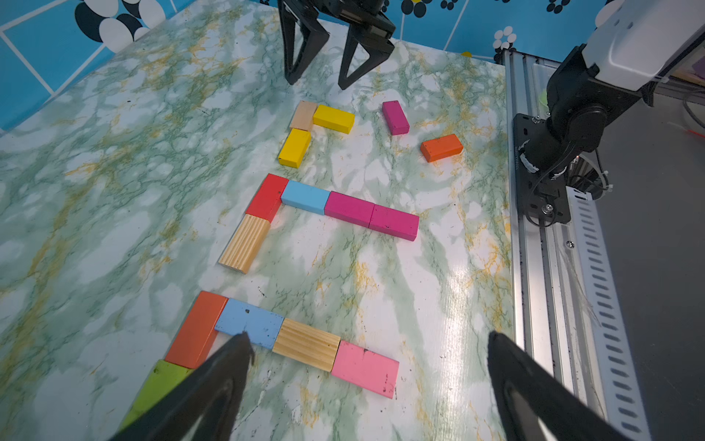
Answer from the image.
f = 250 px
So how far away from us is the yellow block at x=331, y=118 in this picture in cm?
39.2 cm
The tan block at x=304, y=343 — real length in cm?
5.9 cm
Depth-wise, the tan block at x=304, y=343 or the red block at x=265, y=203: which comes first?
the tan block
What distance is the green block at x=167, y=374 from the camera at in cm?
21.9 cm
